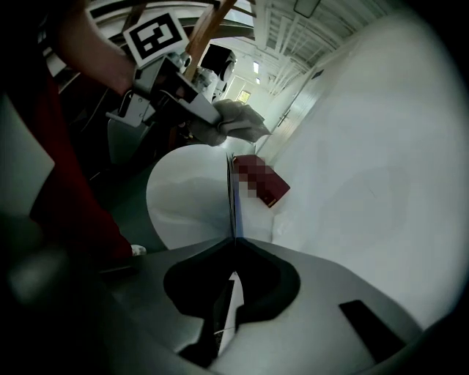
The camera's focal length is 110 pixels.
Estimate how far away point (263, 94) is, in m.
3.979
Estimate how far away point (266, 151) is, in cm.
156.8
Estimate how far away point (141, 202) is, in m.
0.802
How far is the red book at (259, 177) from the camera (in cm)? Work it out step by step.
True size ≈ 21.8 cm
Edge pixels: (236, 156), (280, 197)
Apparent size = √((280 − 236)² + (197 − 156)²) = 60 px
Depth = focal length × true size / apparent size = 110 × 21.8 / 60 = 40.0 cm
